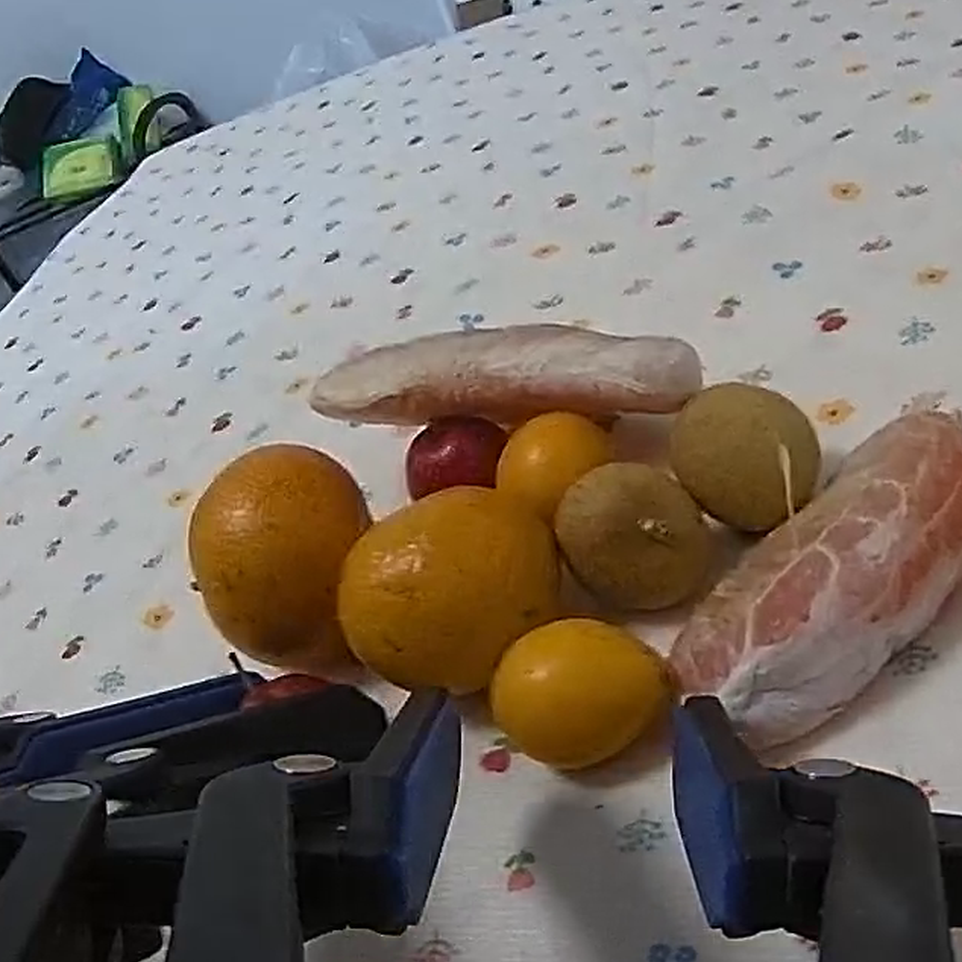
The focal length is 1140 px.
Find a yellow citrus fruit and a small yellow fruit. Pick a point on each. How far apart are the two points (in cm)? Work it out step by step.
Yellow citrus fruit: at (454, 578), depth ~ 18.9 cm
Small yellow fruit: at (556, 448), depth ~ 21.7 cm
Difference across the image ~ 2.8 cm
Depth difference = 21.7 - 18.9 = 2.8 cm
Distance = sqrt(difference across the image**2 + depth difference**2) = sqrt(2.8**2 + 2.8**2) = 4.0 cm
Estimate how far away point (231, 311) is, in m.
0.385
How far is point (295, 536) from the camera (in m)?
0.207
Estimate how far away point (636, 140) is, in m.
0.366
